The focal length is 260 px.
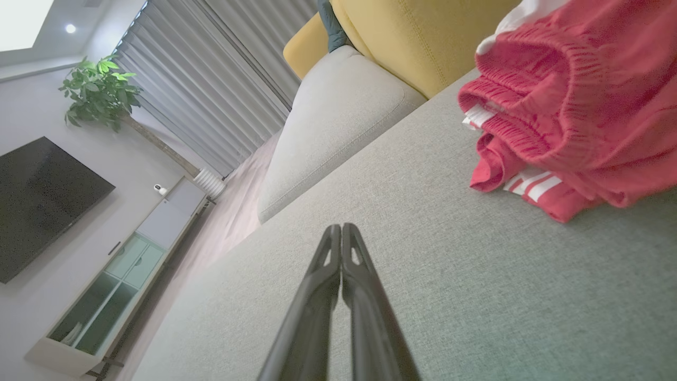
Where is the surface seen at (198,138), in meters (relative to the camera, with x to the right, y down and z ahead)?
(-2.112, -1.099, 3.889)

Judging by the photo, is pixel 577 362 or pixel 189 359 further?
pixel 189 359

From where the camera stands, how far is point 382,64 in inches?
40.67

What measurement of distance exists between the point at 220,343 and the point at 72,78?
12.470 feet

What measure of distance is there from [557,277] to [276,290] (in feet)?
0.906

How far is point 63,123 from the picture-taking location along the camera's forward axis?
253.2cm

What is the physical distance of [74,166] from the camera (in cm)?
235.7

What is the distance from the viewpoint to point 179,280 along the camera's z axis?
2117mm

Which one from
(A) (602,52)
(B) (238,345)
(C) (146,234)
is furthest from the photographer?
(C) (146,234)

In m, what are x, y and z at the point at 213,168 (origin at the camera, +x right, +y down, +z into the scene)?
(-2.020, -0.698, 4.172)

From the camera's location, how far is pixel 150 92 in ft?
11.443

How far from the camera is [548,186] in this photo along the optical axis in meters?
0.167

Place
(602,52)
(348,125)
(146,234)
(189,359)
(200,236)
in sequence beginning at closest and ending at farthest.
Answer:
(602,52) → (189,359) → (348,125) → (146,234) → (200,236)

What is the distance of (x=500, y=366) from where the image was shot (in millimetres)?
144

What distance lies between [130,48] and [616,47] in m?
4.597

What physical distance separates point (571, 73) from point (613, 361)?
14.0 centimetres

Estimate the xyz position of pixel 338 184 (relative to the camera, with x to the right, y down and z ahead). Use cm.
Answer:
(-0.1, -4.2, 40.7)

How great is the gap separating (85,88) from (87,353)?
8.404 feet

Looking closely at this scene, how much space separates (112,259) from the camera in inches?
78.56

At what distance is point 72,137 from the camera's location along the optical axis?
2.536 metres

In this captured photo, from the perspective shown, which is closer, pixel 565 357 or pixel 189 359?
pixel 565 357

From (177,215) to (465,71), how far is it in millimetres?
2939

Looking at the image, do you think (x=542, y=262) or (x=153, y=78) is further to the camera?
(x=153, y=78)
